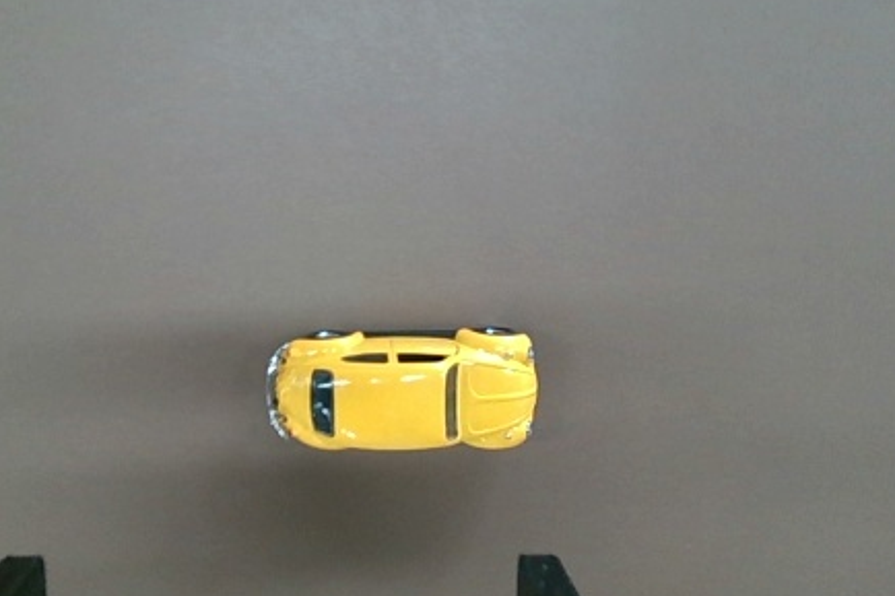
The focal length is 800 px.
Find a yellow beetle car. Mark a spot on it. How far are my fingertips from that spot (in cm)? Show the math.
Where the fingertips would meet: at (284, 568), depth ≈ 16.4 cm
Yellow beetle car: at (403, 390), depth ≈ 30.6 cm
Ahead = object depth - fingertip depth = 30.6 - 16.4 = 14.2 cm
Right of the fingertips ≈ 3.7 cm
Down from the fingertips ≈ -1.5 cm
Total distance = √(ahead² + right² + down²) = √(14.2² + 3.7² + (-1.5)²) = 14.8 cm
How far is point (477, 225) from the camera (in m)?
0.332
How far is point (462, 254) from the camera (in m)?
0.334
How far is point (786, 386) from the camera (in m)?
0.337
